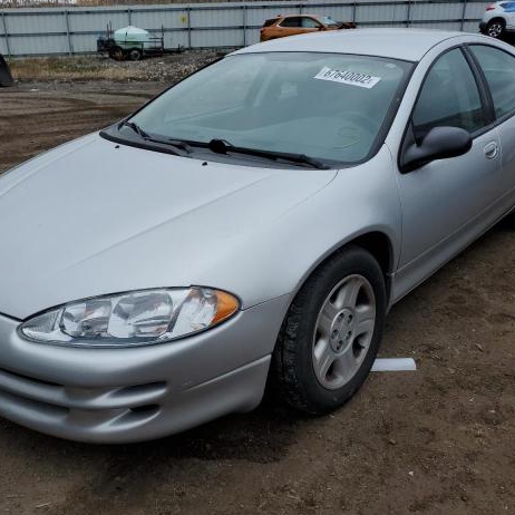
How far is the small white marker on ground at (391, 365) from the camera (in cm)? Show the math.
Edge pixels: (372, 365), (416, 364)
Physical size ≈ 21.7 cm
Size in the image = √((416 - 372)² + (365 - 364)²) = 44 px
Focal length ≈ 610 px
Distance from the camera = focal length · physical size / size in the image = 610 · 21.7 / 44 = 300.8 cm
